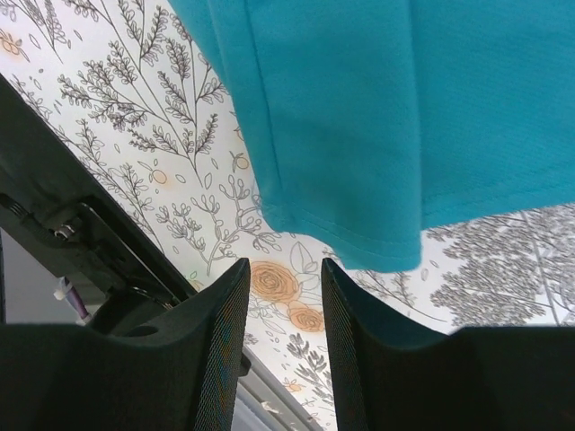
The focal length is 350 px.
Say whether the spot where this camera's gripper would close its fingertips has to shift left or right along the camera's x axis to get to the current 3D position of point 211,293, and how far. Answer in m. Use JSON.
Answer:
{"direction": "left", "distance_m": 0.021}

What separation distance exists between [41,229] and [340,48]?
0.819 feet

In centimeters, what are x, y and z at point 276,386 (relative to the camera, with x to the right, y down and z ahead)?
(-1.1, 15.4, 32.5)

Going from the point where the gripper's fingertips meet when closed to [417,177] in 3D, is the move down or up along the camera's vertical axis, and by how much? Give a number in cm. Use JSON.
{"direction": "up", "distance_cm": 3.6}

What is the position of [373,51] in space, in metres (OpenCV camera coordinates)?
(0.029, -0.056, 0.117)

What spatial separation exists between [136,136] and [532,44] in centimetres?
17.9

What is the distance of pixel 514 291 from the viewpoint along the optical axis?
0.613ft

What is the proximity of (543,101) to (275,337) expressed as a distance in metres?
0.225

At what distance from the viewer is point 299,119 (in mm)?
144

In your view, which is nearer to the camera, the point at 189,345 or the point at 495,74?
the point at 189,345

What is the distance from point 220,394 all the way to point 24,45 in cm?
19.4

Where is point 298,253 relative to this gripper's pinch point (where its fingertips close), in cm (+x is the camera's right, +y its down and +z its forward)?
(0.8, 0.1, 6.3)

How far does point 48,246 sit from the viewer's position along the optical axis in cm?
27.5

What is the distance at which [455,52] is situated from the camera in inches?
4.62

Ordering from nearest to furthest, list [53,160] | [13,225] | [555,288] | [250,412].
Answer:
[555,288] < [53,160] < [13,225] < [250,412]

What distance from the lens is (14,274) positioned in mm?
328

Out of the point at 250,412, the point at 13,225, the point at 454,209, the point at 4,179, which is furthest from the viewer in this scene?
the point at 250,412

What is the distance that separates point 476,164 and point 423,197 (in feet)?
0.083

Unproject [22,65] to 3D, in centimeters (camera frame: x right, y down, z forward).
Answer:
(-13.7, -8.0, 18.1)

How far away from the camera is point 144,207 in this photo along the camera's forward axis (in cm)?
22.3

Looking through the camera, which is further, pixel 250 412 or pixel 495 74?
pixel 250 412

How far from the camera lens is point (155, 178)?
205mm

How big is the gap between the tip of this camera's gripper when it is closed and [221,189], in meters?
0.070

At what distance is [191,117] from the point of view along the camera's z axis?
174 mm

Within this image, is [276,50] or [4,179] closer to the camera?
[276,50]

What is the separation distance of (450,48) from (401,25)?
20 millimetres

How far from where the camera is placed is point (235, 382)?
4.38 inches
